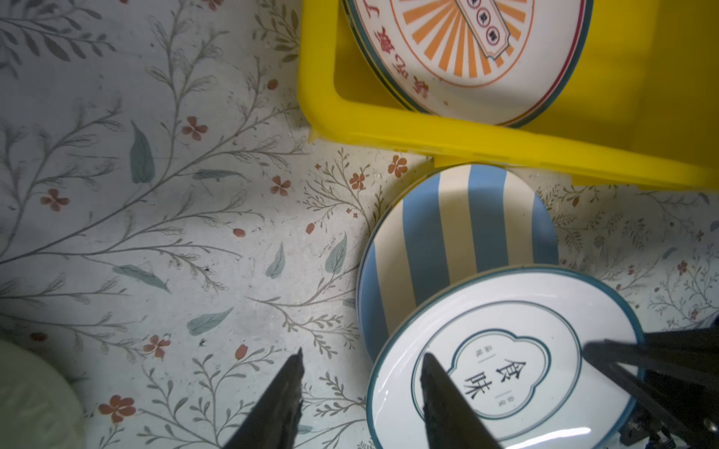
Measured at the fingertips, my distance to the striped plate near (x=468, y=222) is 17 centimetres.
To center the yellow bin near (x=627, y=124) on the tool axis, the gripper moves 28 centimetres to the right and 6 centimetres up.
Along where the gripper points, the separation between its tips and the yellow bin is 21 centimetres.
